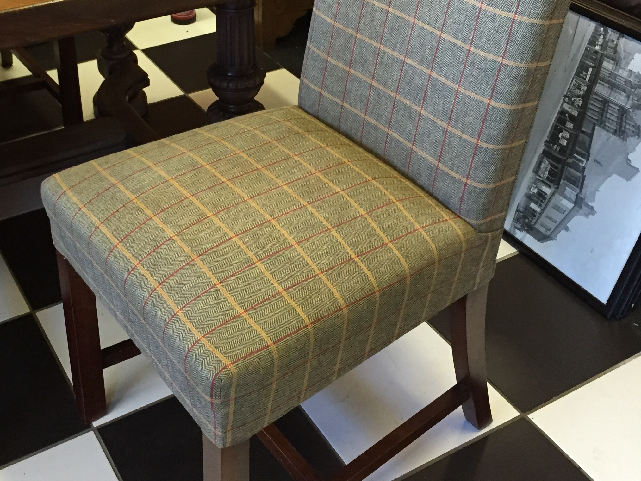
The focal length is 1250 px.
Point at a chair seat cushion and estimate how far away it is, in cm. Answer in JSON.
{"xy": [259, 259], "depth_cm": 151.5}
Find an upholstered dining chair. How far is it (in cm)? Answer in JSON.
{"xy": [346, 161], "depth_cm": 168.3}
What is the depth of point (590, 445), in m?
1.862
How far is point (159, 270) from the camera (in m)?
1.521
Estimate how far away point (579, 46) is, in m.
2.105
